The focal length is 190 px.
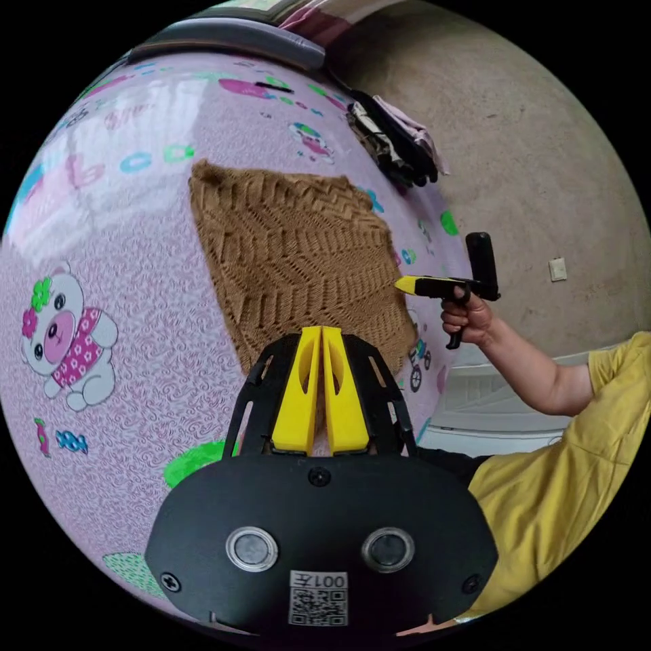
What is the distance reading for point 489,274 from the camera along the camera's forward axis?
22.2 cm

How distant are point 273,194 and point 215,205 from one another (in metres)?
0.061

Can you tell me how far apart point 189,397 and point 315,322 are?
0.135 m

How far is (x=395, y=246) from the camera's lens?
0.414 meters

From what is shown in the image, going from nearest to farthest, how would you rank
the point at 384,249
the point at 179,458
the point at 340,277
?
the point at 179,458 → the point at 340,277 → the point at 384,249

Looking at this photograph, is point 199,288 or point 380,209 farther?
point 380,209

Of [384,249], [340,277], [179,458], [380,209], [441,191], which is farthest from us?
[441,191]

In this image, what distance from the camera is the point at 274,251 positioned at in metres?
0.173

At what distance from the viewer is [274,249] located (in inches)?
6.81

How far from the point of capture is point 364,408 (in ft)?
0.245

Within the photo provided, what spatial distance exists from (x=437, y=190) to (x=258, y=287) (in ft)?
3.342

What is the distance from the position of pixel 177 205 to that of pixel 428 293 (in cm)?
33.3

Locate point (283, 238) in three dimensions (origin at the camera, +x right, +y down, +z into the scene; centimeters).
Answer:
(-4.5, -9.4, 17.4)

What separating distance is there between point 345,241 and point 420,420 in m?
0.398

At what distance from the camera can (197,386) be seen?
13.4 centimetres

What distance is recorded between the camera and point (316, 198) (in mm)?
216

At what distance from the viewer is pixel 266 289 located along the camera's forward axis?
0.544 feet

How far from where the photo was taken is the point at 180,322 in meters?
0.132

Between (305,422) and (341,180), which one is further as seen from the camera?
(341,180)

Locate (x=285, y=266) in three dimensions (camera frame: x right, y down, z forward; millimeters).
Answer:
(-42, -66, 180)

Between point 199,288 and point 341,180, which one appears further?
point 341,180

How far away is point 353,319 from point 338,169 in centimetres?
35.0

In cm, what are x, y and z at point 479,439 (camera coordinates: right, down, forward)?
(164.7, 116.1, 149.9)
